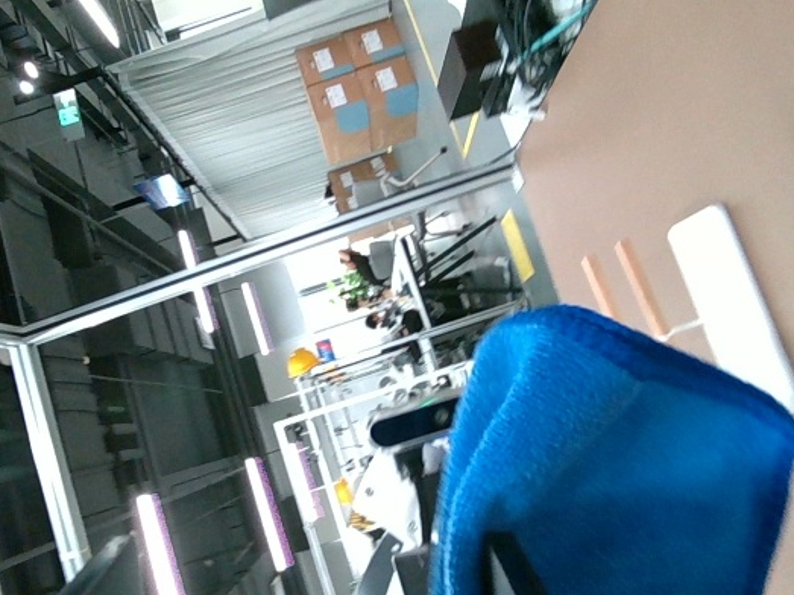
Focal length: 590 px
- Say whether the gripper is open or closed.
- The gripper is closed on the blue cloth.
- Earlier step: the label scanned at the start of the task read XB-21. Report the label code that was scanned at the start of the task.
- The scanned label code was XB-21.
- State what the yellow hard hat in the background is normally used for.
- It is normally worn to protect the head from knocks and falling objects.
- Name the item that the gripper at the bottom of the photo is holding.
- The blue cloth
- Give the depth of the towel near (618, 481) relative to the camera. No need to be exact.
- 14 centimetres.
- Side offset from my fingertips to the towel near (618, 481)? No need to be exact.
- Right 8 centimetres.
